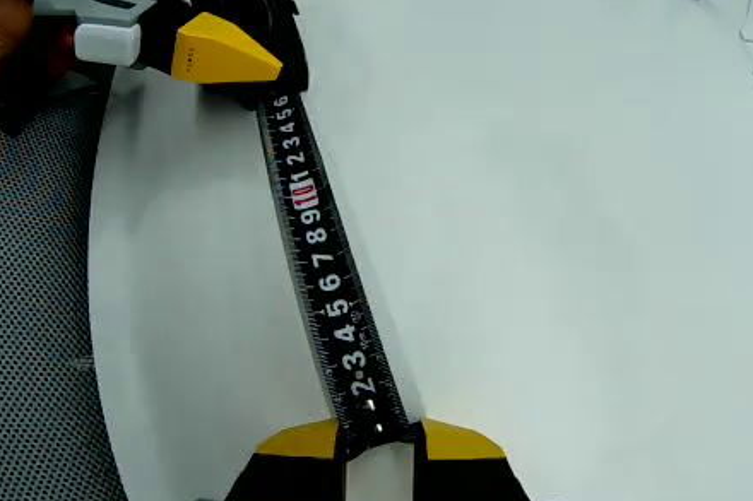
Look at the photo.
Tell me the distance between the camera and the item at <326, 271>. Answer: 4.9 inches.
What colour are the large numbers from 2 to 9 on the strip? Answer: Those numbers are white.
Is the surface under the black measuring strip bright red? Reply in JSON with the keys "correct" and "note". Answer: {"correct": false, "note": "The surface under the strip is white, not bright red."}
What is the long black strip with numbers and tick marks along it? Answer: It is the extended blade of a tape measure.
